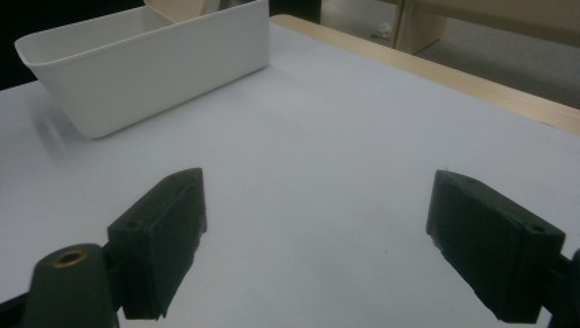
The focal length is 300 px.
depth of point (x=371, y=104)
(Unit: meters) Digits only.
0.358
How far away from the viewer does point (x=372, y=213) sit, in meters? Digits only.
0.245
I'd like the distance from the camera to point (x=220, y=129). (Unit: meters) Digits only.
0.335
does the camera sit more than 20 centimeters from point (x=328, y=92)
yes
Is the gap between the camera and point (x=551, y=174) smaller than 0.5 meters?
yes
